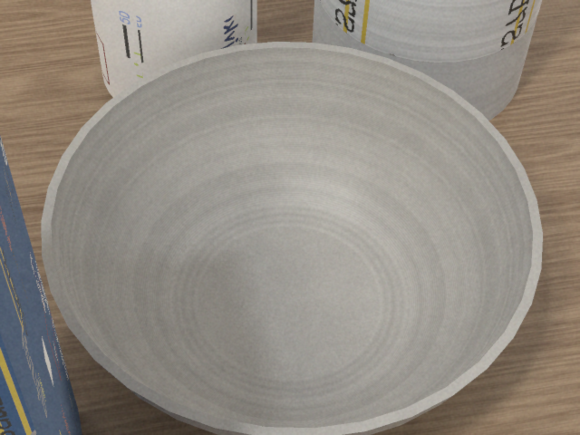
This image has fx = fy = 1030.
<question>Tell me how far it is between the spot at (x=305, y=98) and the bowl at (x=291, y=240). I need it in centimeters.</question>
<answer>5.2cm</answer>
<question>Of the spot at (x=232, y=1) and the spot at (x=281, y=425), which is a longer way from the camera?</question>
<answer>the spot at (x=232, y=1)</answer>
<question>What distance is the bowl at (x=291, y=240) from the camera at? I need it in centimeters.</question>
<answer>37.1cm</answer>
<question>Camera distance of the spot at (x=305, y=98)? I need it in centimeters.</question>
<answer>37.3cm</answer>
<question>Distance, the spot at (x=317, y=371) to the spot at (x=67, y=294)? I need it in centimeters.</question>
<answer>8.7cm</answer>
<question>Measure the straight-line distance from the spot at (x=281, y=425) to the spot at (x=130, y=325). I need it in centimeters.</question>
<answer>6.0cm</answer>
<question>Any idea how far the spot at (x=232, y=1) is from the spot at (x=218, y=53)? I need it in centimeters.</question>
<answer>2.2cm</answer>
